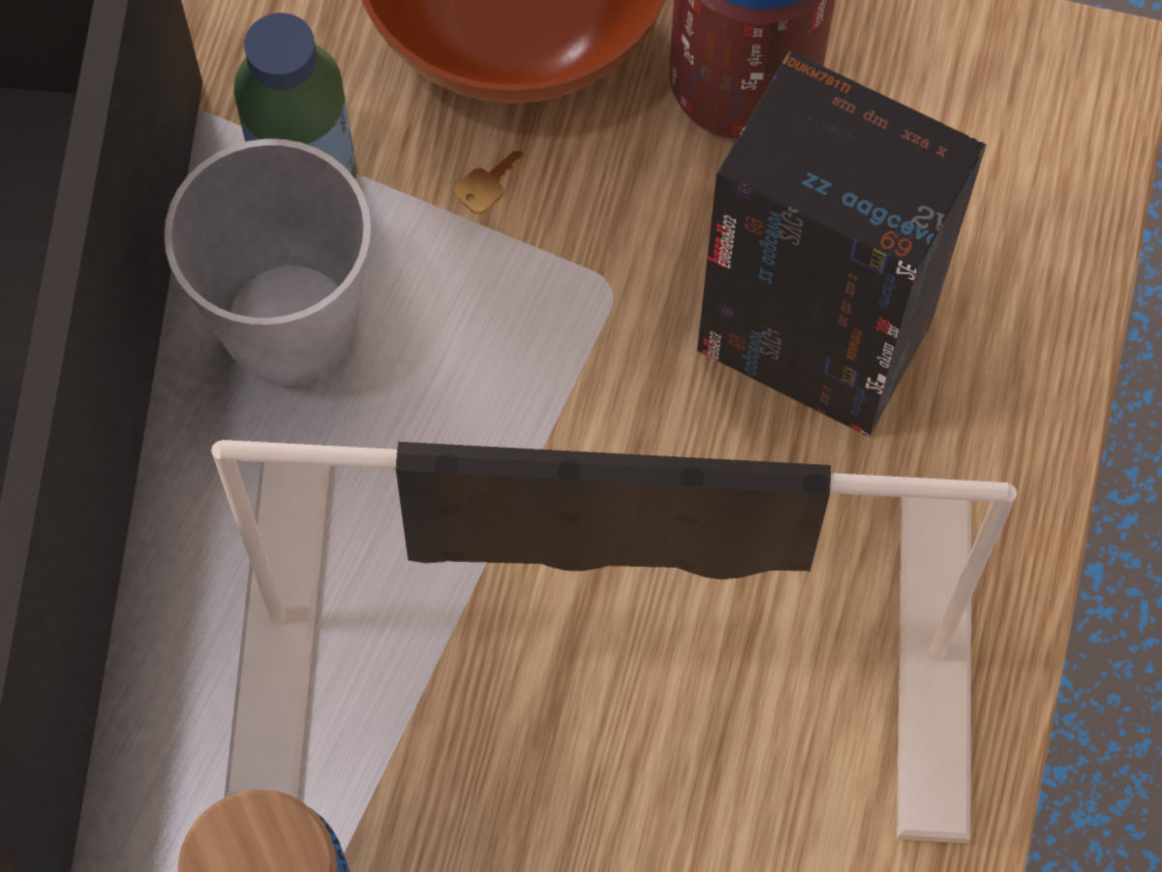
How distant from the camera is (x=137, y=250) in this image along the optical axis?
113.9cm

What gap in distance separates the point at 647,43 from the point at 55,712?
1.427 ft

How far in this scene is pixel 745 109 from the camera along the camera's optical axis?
3.969 feet

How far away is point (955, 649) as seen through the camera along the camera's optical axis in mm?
1140

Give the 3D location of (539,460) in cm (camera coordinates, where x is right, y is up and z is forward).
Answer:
(-1.5, -0.9, 95.3)

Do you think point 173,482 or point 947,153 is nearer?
point 947,153

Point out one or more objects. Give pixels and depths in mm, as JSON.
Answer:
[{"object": "cup", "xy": [273, 256], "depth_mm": 1206}, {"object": "bottle", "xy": [292, 89], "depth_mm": 1135}]

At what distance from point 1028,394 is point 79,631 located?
43.4 centimetres

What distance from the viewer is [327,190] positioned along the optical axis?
1.150 metres

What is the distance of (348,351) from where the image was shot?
1.200 m

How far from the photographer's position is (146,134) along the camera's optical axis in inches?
44.71

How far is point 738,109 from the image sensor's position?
1.212 metres

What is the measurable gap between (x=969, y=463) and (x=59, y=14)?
45.3cm

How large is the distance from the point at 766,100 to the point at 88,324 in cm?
28.4

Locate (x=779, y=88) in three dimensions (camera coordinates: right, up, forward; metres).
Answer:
(0.079, 0.138, 1.054)

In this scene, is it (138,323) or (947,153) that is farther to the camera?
(138,323)

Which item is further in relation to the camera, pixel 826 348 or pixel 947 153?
pixel 826 348

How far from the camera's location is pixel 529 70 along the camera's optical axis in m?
1.252
